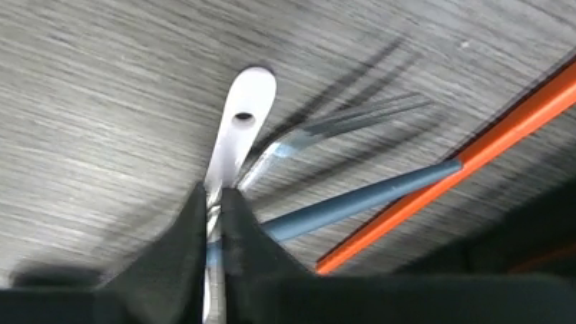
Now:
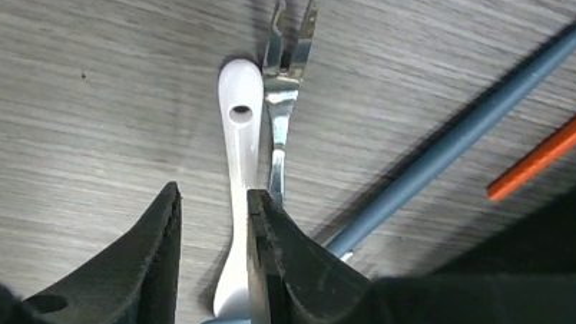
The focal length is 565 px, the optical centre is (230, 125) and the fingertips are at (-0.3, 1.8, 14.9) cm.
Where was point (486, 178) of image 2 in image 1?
[313, 254]
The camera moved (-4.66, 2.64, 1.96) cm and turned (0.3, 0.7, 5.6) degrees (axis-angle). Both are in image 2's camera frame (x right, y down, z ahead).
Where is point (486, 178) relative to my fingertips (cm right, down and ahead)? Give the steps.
Match in image 1: (313, 254)
Lens distortion: small
With the camera's turn undone = (313, 254) rotated by (-0.3, -0.7, -5.6) degrees = (318, 248)
Parallax in x = 318 − 486 = -168 px
Pixels from centre = 318 − 230 = 88 px
Depth = (focal length × move right − pixels from centre × move ahead) ÷ parallax = (565 × (-4.66) − 88 × 1.96) ÷ (-168) = (-2632.9 − 172.48) ÷ (-168) = -2805.38 ÷ (-168) = 16.7 cm
Right of the camera = (x − centre x) × depth ÷ focal length = (486 − 230) × 16.7 ÷ 565 = 7.6 cm
Down from the camera = (y − centre y) × depth ÷ focal length = (178 − 125) × 16.7 ÷ 565 = 1.6 cm
From the fingertips = (right, down, depth) − fingertips = (7.6, 1.6, 16.7) − (-0.3, 1.8, 14.9) = (7.9, -0.2, 1.8) cm
Would the fingertips close on that exact spot? no
